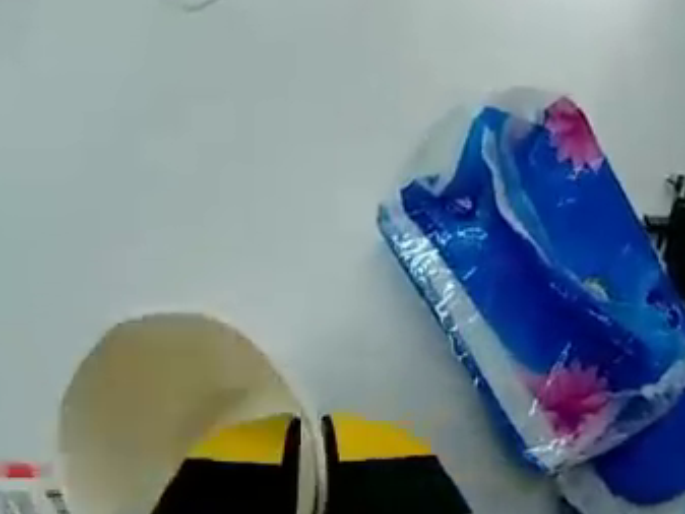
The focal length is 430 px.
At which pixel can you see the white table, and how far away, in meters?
[261,104], 0.229 meters

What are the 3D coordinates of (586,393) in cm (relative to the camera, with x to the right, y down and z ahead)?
(9.3, 5.3, 13.8)

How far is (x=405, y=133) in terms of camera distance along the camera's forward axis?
21.9cm

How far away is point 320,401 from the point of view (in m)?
0.17

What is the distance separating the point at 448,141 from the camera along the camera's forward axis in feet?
0.52

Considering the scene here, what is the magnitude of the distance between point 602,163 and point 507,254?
0.242ft

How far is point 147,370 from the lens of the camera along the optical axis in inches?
3.71

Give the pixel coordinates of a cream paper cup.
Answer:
(175, 405)

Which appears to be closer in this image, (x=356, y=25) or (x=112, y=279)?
(x=112, y=279)

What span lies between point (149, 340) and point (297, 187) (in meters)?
0.13

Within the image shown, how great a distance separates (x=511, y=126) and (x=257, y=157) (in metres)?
0.13

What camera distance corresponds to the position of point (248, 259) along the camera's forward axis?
192 millimetres

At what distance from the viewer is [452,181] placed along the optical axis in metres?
0.16

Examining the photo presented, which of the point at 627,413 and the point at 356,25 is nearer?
the point at 627,413

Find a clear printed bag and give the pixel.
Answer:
(663, 510)

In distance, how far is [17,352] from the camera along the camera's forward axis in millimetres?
170

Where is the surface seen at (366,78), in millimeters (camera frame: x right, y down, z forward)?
(15, -105, 237)

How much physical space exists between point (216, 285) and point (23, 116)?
214 millimetres

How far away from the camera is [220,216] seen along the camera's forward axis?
0.20m

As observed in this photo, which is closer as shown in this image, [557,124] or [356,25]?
[557,124]

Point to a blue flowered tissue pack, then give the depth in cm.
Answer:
(545, 267), 14.6 cm
